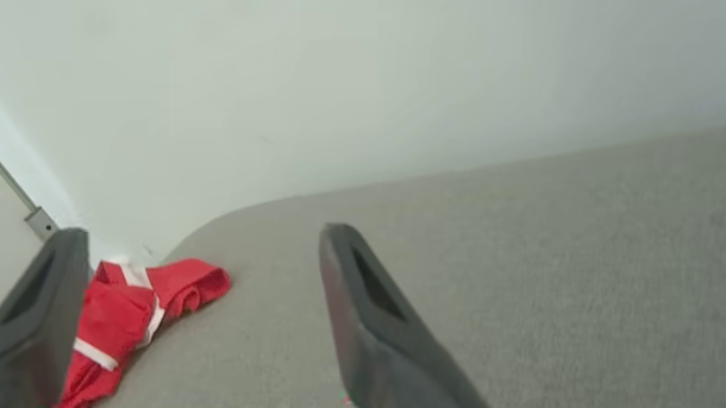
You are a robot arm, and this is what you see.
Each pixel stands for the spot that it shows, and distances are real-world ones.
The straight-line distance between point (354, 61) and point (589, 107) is 22 centimetres.
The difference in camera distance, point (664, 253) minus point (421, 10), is -24 centimetres.
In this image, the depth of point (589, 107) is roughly 56 centimetres.
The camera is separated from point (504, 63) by 56 centimetres.
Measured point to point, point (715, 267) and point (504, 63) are 31 centimetres apart.
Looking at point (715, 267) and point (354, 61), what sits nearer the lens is point (715, 267).
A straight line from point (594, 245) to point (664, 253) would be 3 centimetres long.
